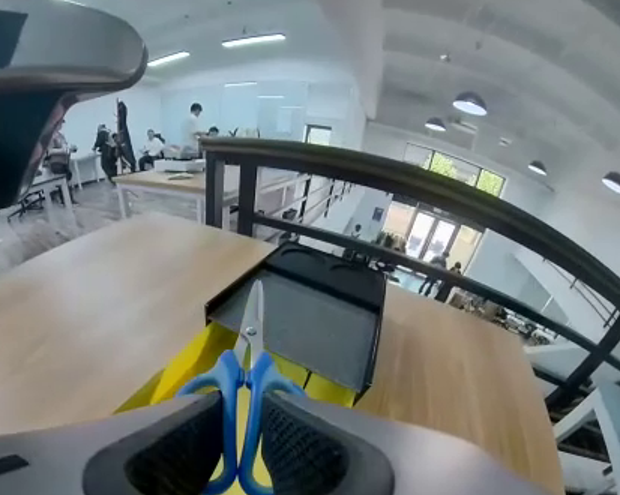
Prompt: Could you work out the distance between point <355, 273> and point <129, 387> in inches?
Response: 15 inches.

Prompt: distance camera point <47, 321>
[inches]
Response: 7 inches.

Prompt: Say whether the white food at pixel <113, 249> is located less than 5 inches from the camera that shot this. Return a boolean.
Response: I can't see the white food here.

